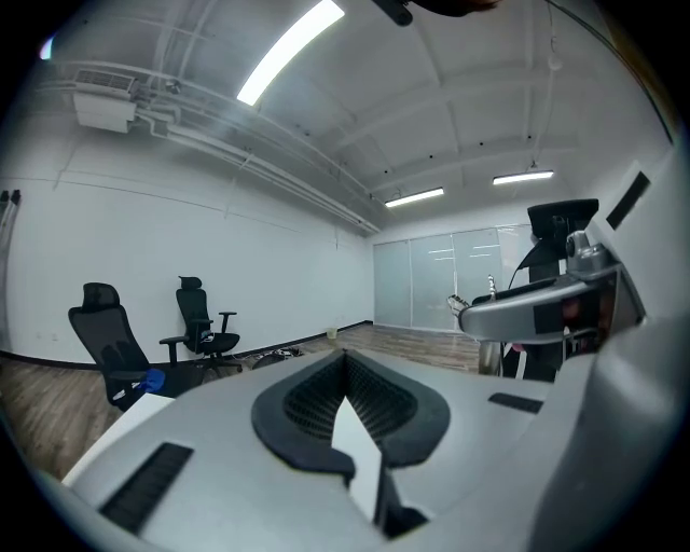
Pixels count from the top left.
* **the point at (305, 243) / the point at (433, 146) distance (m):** 3.44
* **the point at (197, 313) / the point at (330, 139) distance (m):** 3.57
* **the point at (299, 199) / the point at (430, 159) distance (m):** 3.15
